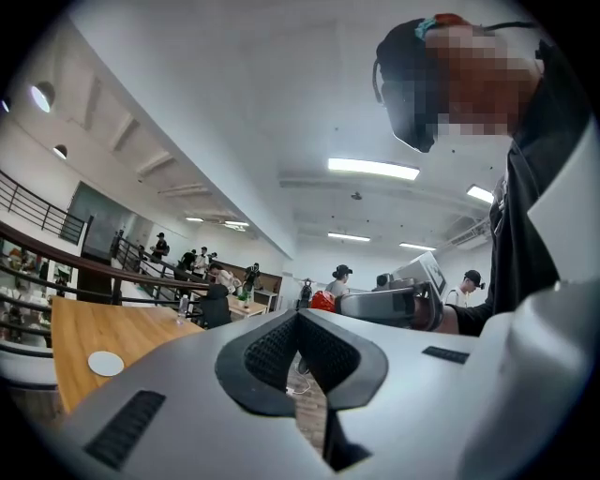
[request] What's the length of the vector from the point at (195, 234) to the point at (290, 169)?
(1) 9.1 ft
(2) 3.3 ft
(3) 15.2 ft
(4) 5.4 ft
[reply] (3) 15.2 ft
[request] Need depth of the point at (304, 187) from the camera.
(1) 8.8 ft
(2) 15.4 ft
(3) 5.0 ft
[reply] (1) 8.8 ft
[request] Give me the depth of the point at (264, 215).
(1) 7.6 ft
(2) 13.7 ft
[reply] (1) 7.6 ft
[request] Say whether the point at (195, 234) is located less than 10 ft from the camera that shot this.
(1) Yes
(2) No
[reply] (2) No
